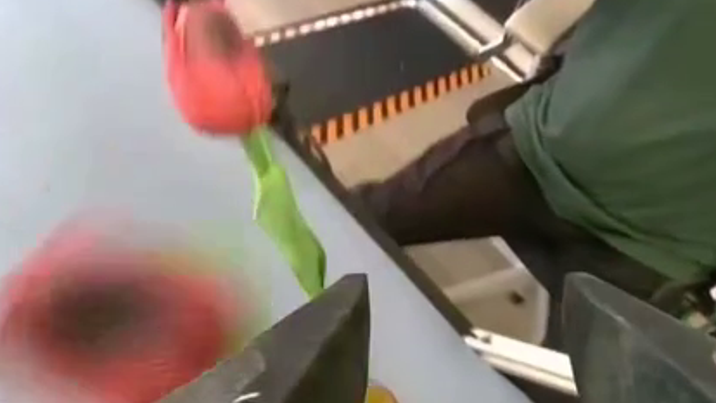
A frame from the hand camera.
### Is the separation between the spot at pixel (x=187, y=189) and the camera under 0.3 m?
no

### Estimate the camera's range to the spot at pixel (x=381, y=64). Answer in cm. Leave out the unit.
217.8

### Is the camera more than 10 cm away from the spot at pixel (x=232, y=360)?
no

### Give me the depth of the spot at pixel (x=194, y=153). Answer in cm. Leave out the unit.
54.9

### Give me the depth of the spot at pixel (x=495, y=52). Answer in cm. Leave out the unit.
240.1

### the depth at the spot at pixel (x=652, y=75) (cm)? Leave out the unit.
62.1

